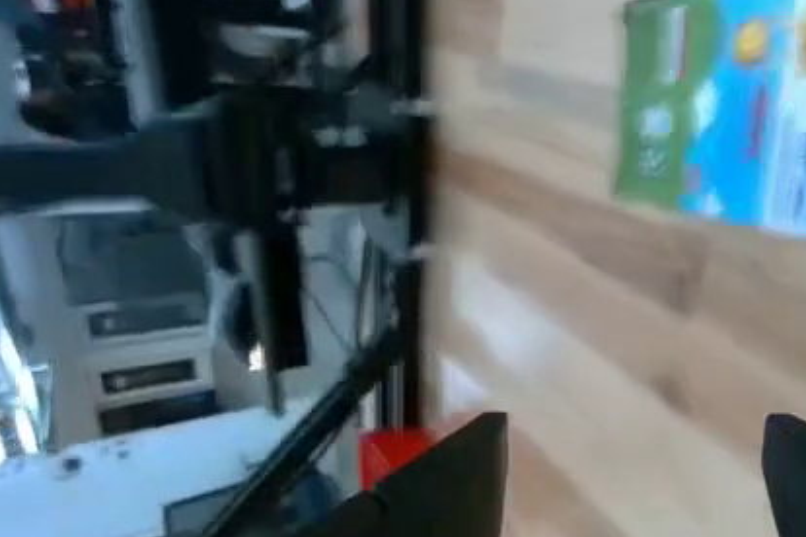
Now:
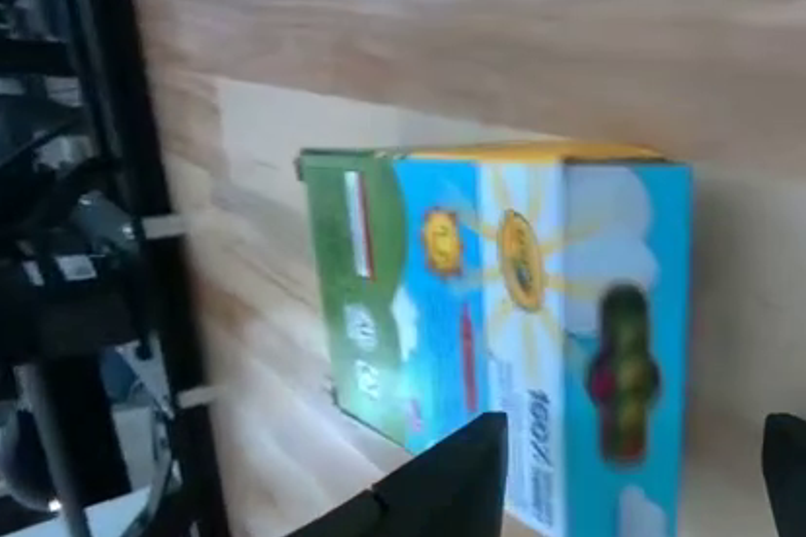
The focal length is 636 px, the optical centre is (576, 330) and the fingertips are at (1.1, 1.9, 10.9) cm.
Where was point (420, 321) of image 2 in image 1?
[719, 102]
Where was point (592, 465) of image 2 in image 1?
out of view
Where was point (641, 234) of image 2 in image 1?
out of view
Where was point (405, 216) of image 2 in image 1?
[721, 30]
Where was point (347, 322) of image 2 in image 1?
[644, 123]
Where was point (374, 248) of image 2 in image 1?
[687, 58]
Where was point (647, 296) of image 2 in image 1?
out of view
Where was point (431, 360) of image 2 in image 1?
[721, 131]
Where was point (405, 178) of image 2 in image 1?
[727, 3]
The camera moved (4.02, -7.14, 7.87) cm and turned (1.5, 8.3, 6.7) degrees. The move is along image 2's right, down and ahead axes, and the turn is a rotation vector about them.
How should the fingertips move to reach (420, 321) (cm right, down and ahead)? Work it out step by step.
Same point in image 1: (719, 102)
Lens distortion: small
Without the rotation = (719, 102) rotated by (-1.5, -8.3, -6.7) degrees = (598, 115)
Shift in y = 115 − 321 = -206 px
Pixels from centre = 115 − 330 = -215 px
Depth = (focal length × move down − pixels from centre × move ahead) / shift = (636 × (-7.14) − (-215) × 7.87) / (-206) = (-4541.04 − (-1692.05)) / (-206) = -2848.99 / (-206) = 13.8 cm
Right of the camera = (x − centre x) × depth / focal length = (420 − 576) × 13.8 / 636 = -3.4 cm
Down from the camera = (y − centre y) × depth / focal length = (321 − 330) × 13.8 / 636 = -0.2 cm
From the fingertips = (right, down, depth) − fingertips = (-3.4, -0.2, 13.8) − (1.1, 1.9, 10.9) = (-4.5, -2.1, 2.9) cm
Would the fingertips close on that exact spot? no
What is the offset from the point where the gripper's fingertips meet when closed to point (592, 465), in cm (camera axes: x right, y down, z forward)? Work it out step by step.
Same point in image 1: out of view, so can't triangulate
Depth ≈ 11.3 cm
Right of the camera = (x − centre x) × depth / focal length = (592 − 576) × 11.3 / 636 = 0.3 cm
Down from the camera = (y − centre y) × depth / focal length = (465 − 330) × 11.3 / 636 = 2.4 cm
From the fingertips = (right, down, depth) − fingertips = (0.3, 2.4, 11.3) − (1.1, 1.9, 10.9) = (-0.8, 0.5, 0.4) cm
Would the fingertips close on that exact spot? yes
